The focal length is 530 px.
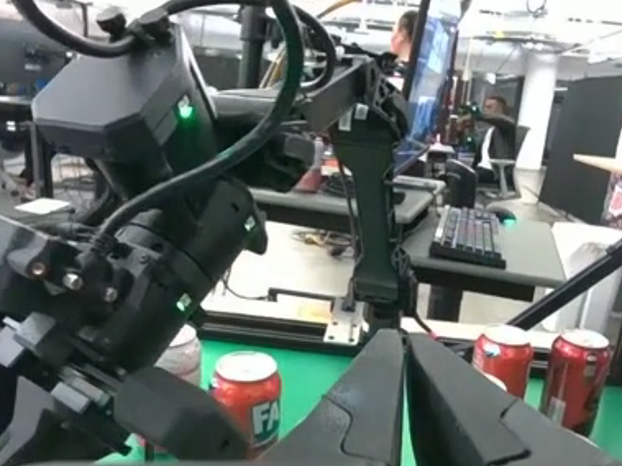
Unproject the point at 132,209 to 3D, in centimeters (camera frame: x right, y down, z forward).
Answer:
(-7.5, -1.0, 23.4)

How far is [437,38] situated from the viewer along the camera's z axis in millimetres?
1148

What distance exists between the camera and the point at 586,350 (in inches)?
22.25

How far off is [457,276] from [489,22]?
4.515 m

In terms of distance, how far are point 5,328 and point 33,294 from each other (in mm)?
67

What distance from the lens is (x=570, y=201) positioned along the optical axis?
4886 mm

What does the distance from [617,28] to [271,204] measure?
475.6 cm

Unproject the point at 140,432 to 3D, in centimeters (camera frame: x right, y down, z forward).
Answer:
(-6.4, 7.6, 20.3)

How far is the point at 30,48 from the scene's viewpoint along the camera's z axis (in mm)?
3782

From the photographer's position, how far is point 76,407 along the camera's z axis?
0.228 metres

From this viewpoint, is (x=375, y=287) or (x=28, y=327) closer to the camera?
(x=28, y=327)

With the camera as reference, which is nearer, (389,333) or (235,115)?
(389,333)

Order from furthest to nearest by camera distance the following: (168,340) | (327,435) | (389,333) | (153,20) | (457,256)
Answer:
1. (457,256)
2. (168,340)
3. (153,20)
4. (389,333)
5. (327,435)

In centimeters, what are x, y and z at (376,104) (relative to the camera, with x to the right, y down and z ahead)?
(6.4, -12.3, 51.3)

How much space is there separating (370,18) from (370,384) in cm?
508.1

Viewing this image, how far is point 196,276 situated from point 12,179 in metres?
4.892

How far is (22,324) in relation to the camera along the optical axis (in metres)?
0.248

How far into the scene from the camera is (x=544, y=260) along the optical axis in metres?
1.122

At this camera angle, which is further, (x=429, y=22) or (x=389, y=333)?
(x=429, y=22)

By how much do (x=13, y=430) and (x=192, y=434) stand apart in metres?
0.087

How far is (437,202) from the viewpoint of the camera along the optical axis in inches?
59.42

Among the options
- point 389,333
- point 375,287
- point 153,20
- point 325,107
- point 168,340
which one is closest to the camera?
point 389,333

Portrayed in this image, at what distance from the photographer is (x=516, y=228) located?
137.4 centimetres
